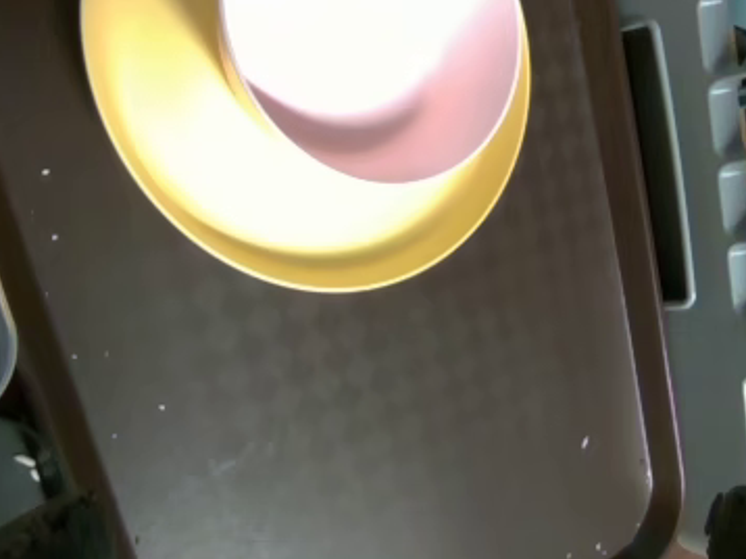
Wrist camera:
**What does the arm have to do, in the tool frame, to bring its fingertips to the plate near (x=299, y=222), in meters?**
In the gripper's own frame, the offset from the fingertips to the plate near (x=299, y=222) is 0.04 m to the left, 0.03 m down and 0.19 m forward.

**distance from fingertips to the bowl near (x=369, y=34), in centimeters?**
The Euclidean distance from the gripper fingertips to the bowl near (x=369, y=34) is 24 cm.

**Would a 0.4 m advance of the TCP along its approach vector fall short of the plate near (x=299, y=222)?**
Nope.

